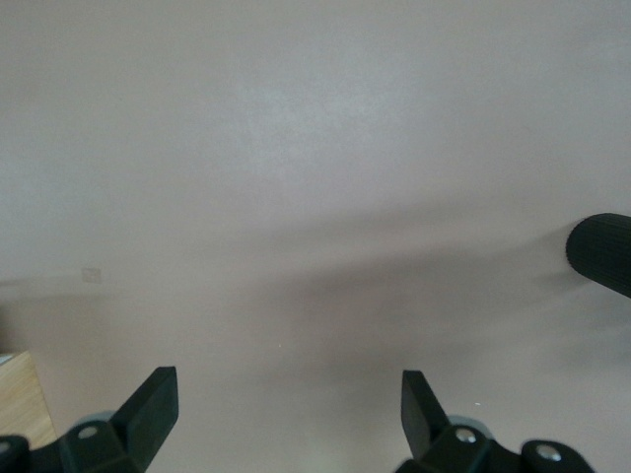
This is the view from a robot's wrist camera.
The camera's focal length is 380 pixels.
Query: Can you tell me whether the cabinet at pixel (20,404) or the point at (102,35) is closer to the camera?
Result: It looks like the point at (102,35) is nearer.
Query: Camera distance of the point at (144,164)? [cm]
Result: It's roughly 54.4 cm from the lens.
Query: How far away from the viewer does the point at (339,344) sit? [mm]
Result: Somewhere near 586 mm.
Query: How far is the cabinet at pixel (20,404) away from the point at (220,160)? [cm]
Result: That's roughly 49.8 cm.
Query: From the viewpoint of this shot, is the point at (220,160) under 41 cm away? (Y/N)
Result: N
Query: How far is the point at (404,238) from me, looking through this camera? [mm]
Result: It's roughly 551 mm from the lens.
